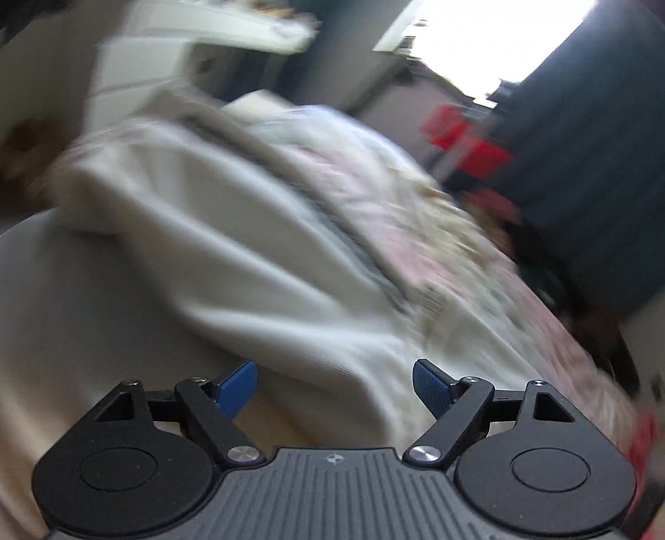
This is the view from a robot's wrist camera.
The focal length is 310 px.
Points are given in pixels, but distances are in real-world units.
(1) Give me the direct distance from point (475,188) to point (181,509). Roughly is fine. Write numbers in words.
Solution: one hundred seventy-four centimetres
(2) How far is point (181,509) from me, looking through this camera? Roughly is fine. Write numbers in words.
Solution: four centimetres
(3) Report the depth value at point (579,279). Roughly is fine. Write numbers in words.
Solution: one hundred fifty-four centimetres
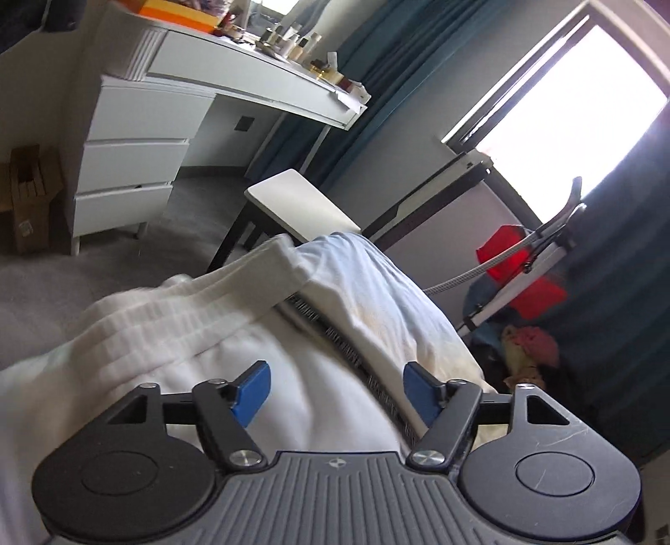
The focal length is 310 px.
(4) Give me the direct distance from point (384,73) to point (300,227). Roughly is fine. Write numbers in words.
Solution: one hundred four centimetres
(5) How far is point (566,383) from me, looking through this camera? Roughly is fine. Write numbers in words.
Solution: one hundred four centimetres
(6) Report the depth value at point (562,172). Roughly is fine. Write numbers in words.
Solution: one hundred sixteen centimetres
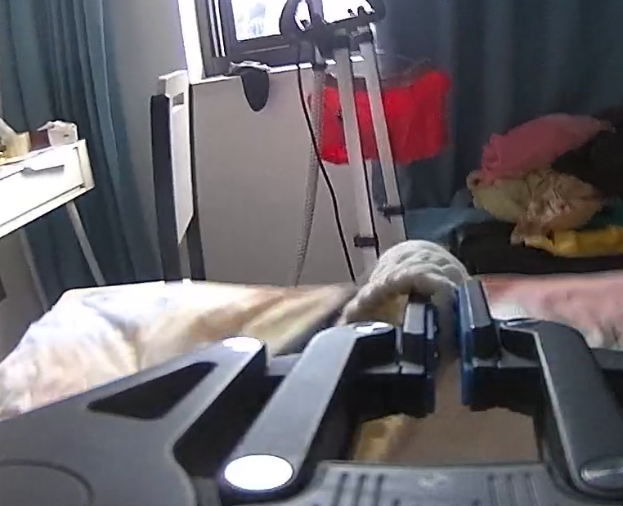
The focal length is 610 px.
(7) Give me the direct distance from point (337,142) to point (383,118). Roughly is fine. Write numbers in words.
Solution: twelve centimetres
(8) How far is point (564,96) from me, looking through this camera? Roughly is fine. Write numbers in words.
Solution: one hundred fifty-three centimetres
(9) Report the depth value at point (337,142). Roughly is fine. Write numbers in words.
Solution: one hundred thirty-five centimetres
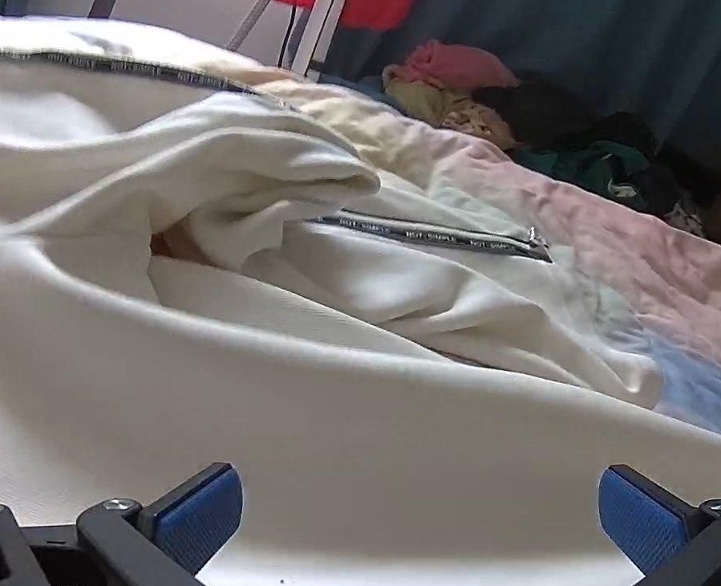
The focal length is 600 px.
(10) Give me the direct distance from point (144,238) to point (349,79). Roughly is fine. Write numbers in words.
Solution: one hundred thirty-six centimetres
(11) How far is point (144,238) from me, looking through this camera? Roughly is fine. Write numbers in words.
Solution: twenty-seven centimetres
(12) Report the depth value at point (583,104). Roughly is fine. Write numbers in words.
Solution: one hundred forty-three centimetres
